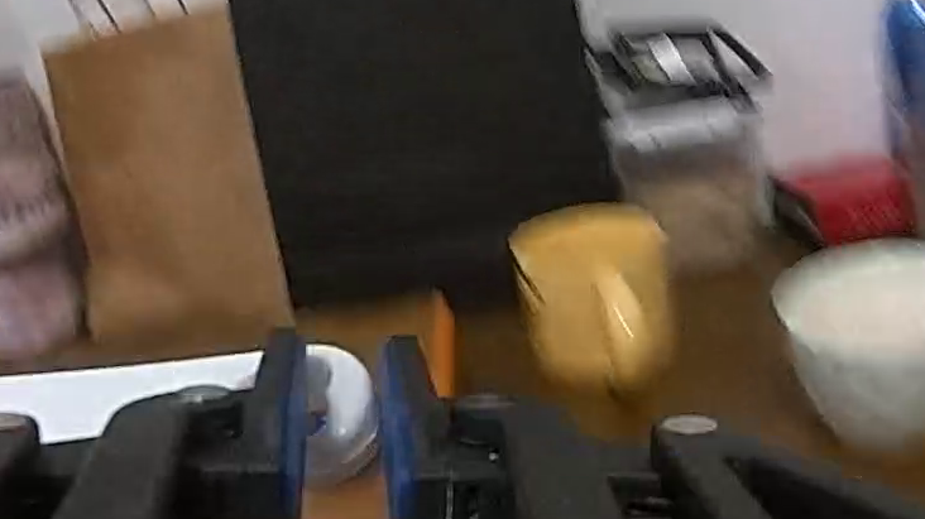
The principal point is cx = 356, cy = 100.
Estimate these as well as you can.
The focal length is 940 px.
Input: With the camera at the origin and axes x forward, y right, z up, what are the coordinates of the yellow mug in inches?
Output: [20.7, 5.7, -3.1]
